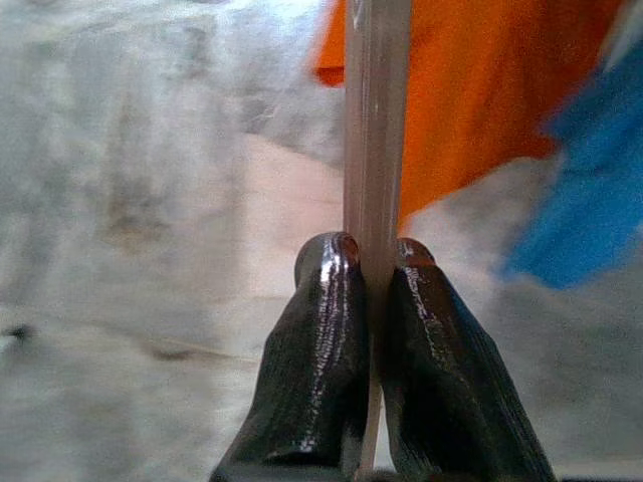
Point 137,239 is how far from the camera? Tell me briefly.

0.870 m from the camera.

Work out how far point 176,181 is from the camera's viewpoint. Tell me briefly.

About 0.919 m.

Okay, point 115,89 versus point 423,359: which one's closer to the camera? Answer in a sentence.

I'd say point 423,359.

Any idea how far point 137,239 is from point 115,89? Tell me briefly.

About 0.447 m apart.

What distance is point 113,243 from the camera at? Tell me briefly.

About 0.870 m from the camera.

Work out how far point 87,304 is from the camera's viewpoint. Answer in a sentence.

It's 0.833 m away.

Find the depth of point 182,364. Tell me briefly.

0.780 m or so.

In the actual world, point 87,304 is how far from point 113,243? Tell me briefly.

Just about 0.133 m.

